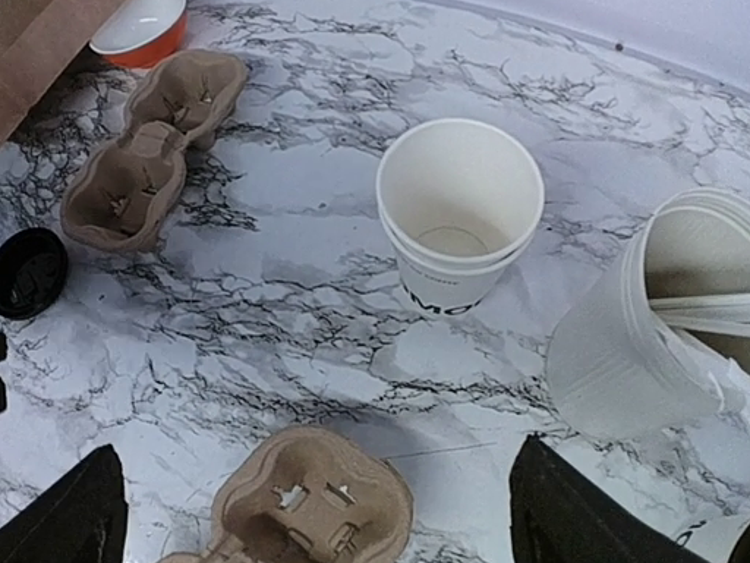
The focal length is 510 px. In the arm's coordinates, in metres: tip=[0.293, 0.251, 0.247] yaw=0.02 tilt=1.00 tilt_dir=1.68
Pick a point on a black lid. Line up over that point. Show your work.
Black lid: at (27, 271)
Going straight down, the gripper lands at: (366, 487)
Error right in the picture ≈ -0.302 m
Error up in the picture ≈ 0.173 m
Picture right, in the arm's axes = (cos(yaw), sin(yaw)) = (cos(0.02), sin(0.02)) = (1.000, 0.020)
Picture up, in the arm's axes = (-sin(yaw), cos(yaw)) = (-0.020, 1.000)
Move = error right × picture right + error up × picture up = -0.302 × (1.000, 0.020) + 0.173 × (-0.020, 1.000) = (-0.305, 0.167) m
New position = tip + move = (0.293, 0.251) + (-0.305, 0.167) = (-0.012, 0.418) m
Length of the move = √((-0.305)² + 0.167²) = 0.348 m
Lined up before moving (within 0.02 m)? 0.348 ≥ 0.02, so no
